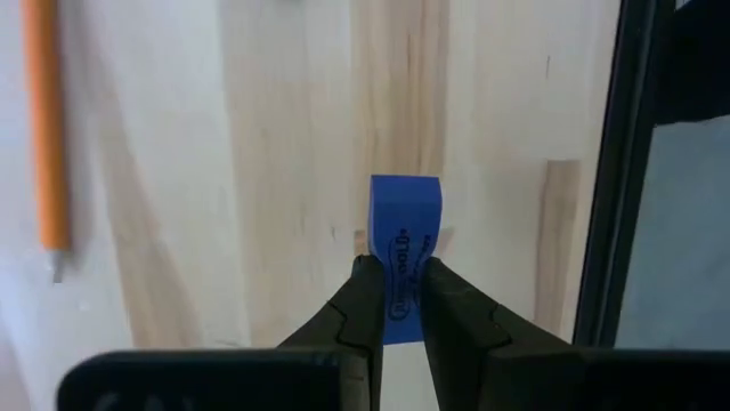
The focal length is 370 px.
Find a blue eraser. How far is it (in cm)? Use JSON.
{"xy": [404, 194], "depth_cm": 9.6}
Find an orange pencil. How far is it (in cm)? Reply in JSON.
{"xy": [34, 23], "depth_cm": 11.4}
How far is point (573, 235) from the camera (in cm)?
15.8
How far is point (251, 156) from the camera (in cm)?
13.4
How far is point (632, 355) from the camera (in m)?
0.035
